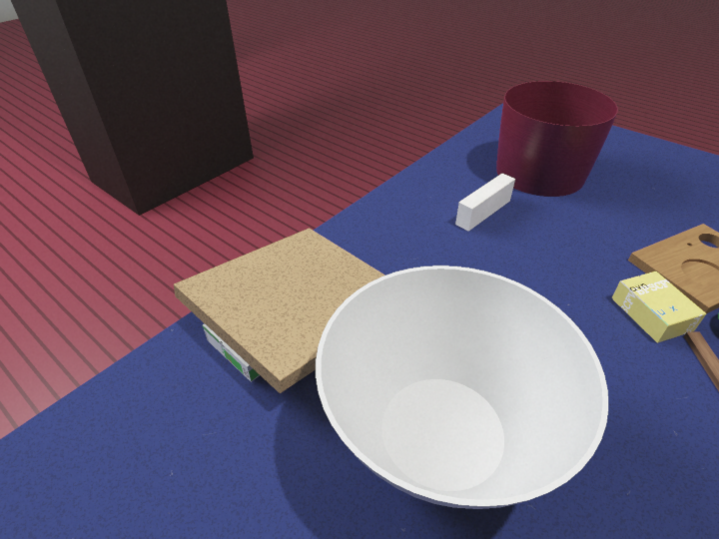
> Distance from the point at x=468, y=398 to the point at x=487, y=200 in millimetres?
293
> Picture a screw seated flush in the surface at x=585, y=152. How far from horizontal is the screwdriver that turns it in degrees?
4
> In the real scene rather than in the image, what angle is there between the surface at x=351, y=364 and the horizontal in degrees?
65
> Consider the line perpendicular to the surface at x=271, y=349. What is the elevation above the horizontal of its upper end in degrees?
81
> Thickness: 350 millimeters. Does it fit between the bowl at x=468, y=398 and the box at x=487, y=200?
No.
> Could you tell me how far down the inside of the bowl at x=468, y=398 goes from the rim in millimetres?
100
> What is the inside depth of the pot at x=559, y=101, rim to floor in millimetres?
105
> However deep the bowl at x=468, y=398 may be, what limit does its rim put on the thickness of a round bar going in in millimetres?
201
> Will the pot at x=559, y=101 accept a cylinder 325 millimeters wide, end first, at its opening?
No.
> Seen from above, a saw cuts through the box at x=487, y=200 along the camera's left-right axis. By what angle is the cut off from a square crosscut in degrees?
46
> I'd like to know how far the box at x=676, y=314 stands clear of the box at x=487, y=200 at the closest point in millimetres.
189
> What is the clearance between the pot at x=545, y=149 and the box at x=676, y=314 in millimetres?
192
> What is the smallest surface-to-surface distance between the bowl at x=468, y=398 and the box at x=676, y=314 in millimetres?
169
